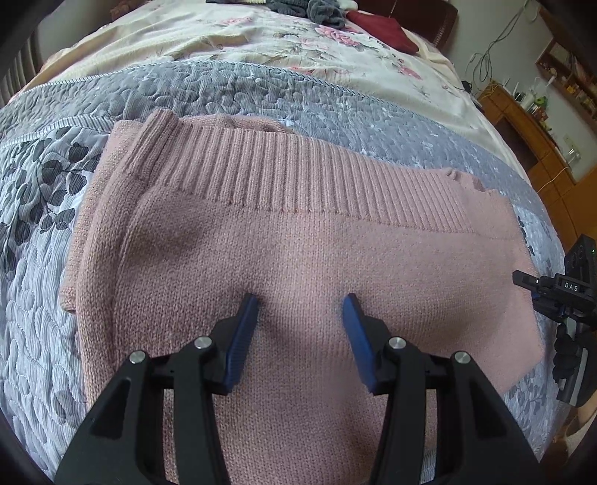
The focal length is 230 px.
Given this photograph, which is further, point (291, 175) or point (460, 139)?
point (460, 139)

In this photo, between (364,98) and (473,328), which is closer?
(473,328)

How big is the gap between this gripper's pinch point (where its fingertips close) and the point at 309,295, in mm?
16

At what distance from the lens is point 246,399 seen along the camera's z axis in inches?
3.53

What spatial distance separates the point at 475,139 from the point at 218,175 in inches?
22.07

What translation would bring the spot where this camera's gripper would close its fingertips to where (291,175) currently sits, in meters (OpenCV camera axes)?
(-0.005, -0.082, 0.020)

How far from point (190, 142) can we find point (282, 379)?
16.0 centimetres

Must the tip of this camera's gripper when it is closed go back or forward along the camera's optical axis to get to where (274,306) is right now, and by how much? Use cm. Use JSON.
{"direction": "back", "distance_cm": 1.9}

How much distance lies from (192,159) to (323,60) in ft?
1.21

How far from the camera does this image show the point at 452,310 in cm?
13.4

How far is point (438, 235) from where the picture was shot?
0.17 metres

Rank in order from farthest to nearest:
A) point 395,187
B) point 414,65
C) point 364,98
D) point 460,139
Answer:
point 414,65
point 460,139
point 364,98
point 395,187

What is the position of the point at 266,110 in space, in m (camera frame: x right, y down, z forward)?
(-0.039, -0.155, 0.230)

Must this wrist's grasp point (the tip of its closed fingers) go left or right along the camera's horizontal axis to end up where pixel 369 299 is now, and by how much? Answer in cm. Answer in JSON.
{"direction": "right", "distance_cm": 4.0}

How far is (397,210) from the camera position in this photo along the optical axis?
165 mm

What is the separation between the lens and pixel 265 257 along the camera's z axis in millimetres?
123

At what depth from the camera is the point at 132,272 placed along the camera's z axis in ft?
0.29

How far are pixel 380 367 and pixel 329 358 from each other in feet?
0.14

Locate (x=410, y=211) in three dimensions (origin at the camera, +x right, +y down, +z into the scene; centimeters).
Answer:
(8.9, -2.7, 16.9)

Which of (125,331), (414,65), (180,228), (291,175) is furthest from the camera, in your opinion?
(414,65)

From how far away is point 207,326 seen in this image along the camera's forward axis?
0.10 metres

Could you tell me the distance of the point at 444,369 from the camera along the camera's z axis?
0.207ft

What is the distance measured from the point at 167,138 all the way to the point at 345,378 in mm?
185

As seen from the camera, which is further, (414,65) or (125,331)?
(414,65)

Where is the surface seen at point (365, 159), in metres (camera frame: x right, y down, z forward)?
(0.057, -0.075, 0.185)

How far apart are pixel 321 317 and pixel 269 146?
0.12m

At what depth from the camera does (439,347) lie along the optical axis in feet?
0.41
